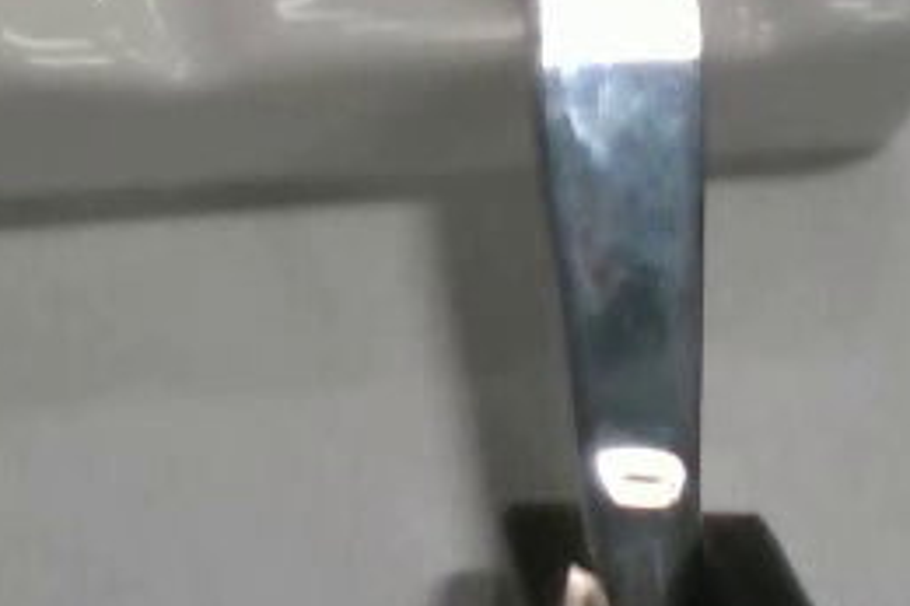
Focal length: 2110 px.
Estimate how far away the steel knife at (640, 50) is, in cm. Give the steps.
Actual size ≈ 1.5 cm
Edge pixels: (540, 53), (701, 49)
Size in pixels = √((701 − 540)² + (53 − 49)²) = 161 px
Distance = focal length × actual size / size in pixels = 2110 × 1.5 / 161 = 19.7 cm
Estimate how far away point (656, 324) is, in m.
0.182
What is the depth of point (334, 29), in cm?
20.1
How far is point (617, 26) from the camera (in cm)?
19.5
